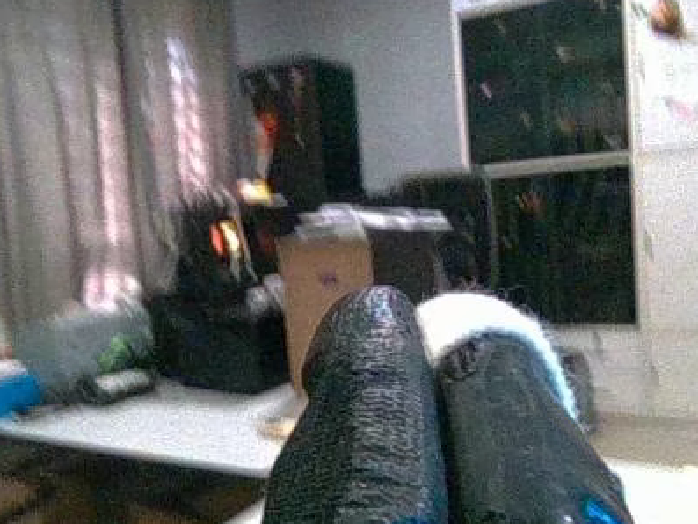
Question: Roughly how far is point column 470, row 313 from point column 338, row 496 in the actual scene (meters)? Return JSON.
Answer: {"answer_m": 0.033}

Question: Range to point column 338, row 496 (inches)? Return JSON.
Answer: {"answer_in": 2.4}

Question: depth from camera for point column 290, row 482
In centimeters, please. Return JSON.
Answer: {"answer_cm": 6.6}

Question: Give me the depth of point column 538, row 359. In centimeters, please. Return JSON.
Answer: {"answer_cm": 7.8}

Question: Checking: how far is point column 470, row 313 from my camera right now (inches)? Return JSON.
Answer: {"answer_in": 3.4}

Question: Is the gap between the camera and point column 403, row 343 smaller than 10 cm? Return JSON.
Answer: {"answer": true}

